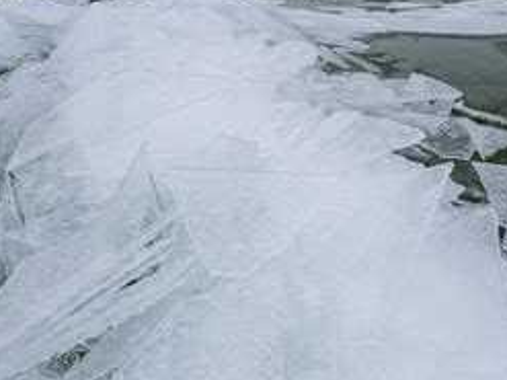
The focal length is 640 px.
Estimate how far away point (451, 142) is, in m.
1.946
